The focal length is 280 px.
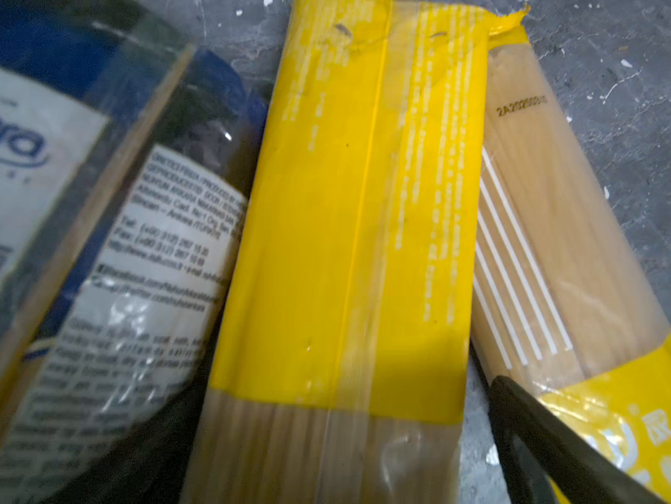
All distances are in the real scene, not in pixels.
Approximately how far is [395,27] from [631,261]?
0.431ft

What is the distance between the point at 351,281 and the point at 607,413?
0.103m

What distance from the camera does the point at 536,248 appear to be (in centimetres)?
10.6

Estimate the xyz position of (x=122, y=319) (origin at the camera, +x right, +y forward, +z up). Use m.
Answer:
(-0.051, 0.072, -0.015)

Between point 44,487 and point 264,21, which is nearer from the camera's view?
point 44,487

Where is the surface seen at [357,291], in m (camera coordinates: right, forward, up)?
(0.007, 0.082, -0.011)

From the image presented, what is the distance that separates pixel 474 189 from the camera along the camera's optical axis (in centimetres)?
9.4

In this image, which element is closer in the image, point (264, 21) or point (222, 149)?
point (222, 149)

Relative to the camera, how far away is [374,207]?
0.088 m

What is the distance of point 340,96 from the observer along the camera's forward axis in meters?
0.095

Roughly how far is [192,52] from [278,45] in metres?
0.064

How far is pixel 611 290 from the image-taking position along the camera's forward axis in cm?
10.5

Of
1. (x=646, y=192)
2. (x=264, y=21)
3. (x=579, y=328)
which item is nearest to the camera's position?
(x=579, y=328)

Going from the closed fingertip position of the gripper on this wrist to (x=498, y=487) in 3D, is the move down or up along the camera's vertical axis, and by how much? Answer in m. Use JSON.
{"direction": "down", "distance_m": 0.039}

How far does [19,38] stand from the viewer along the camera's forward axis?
68 millimetres

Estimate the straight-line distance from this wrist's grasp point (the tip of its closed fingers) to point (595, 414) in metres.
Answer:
0.087

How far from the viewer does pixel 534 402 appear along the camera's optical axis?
0.077 metres

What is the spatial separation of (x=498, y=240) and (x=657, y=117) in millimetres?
183

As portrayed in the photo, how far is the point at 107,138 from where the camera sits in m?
0.072

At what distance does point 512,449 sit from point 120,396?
10.5cm

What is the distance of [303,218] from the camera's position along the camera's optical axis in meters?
0.087

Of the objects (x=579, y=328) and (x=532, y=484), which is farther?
(x=579, y=328)

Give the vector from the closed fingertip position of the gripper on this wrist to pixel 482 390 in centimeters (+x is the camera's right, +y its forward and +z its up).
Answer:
(5.7, 2.1, -0.8)

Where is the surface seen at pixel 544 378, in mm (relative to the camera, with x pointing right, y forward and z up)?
(77, 101, -43)

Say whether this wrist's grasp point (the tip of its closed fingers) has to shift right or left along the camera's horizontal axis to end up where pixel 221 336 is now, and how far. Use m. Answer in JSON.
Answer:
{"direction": "left", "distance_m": 0.037}

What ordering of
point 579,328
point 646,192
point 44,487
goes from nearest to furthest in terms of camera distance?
point 44,487 → point 579,328 → point 646,192
